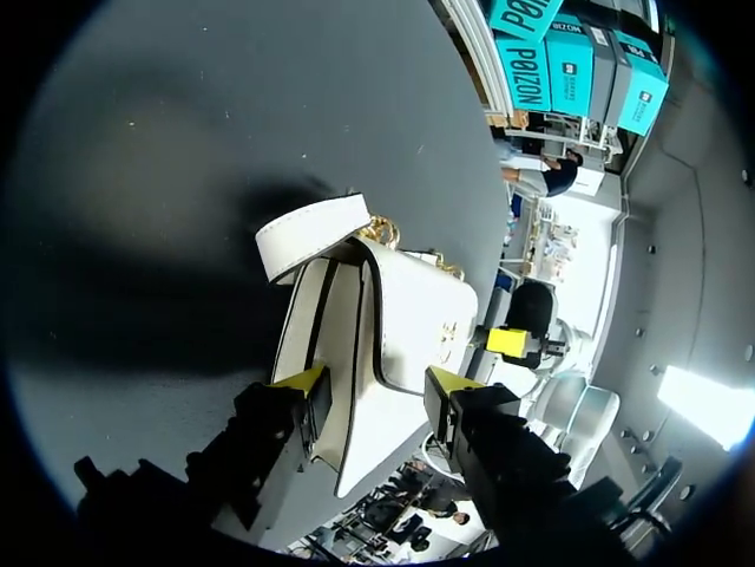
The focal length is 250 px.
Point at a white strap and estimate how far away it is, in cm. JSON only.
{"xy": [308, 233], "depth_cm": 8.7}
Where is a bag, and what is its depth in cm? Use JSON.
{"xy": [401, 319], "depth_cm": 11.0}
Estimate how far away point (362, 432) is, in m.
0.103
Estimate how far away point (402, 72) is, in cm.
14.7
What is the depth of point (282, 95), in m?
0.087
